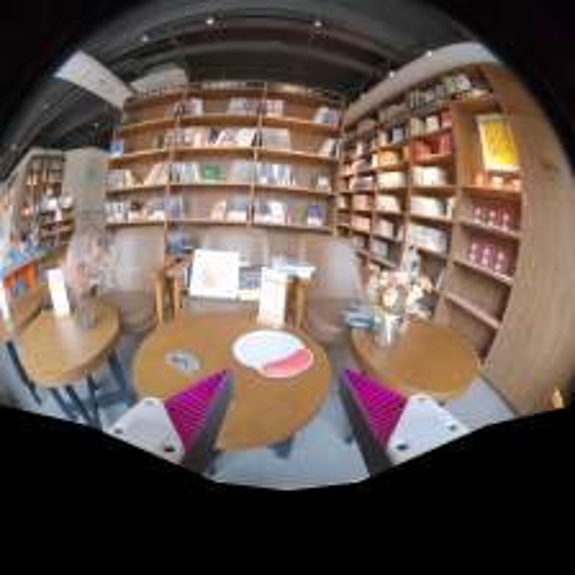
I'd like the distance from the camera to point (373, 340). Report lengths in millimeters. 807 mm
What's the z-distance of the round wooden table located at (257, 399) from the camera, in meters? 0.498 m
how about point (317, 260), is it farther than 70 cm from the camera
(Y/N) Y
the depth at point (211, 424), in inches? 3.8 in
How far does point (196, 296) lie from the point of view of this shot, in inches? 50.2 in
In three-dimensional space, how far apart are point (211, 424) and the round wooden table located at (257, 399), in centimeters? 45.1 cm
